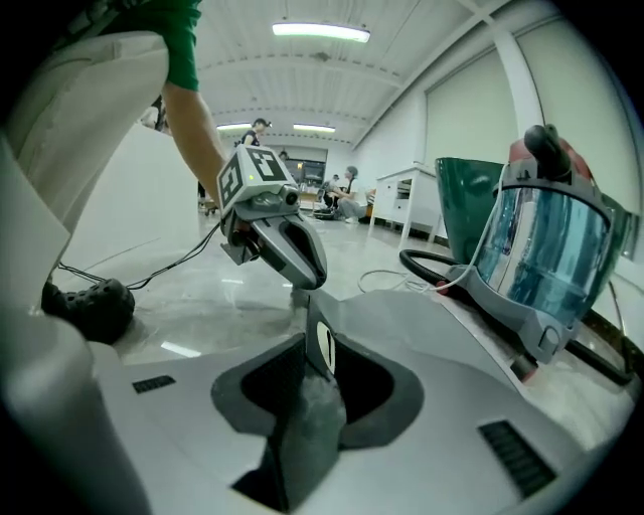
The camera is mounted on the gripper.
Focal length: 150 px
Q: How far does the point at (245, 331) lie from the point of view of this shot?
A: Roughly 0.20 m.
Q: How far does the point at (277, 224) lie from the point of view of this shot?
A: Roughly 0.18 m.
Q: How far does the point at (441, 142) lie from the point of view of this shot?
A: Roughly 1.45 m.
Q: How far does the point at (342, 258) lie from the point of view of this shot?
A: Roughly 0.60 m.
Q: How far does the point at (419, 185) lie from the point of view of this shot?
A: Roughly 1.34 m.
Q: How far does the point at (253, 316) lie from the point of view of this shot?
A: Roughly 0.24 m.
